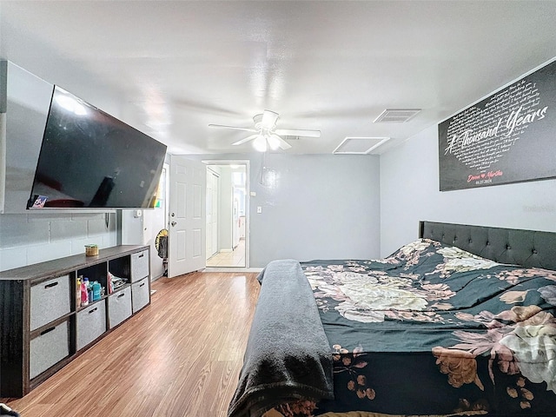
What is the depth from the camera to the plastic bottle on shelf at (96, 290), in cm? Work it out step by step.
Edges: (96, 280), (96, 301)
Real span across the view ≈ 18.1 cm
Span in the image = 301 - 280 = 21 px
Focal length ≈ 280 px
Distance = focal length · real span / span in the image = 280 · 18.1 / 21 = 241.3 cm
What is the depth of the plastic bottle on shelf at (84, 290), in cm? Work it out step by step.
Edges: (84, 278), (84, 306)
Real span across the view ≈ 23.4 cm
Span in the image = 306 - 278 = 28 px
Distance = focal length · real span / span in the image = 280 · 23.4 / 28 = 234.0 cm
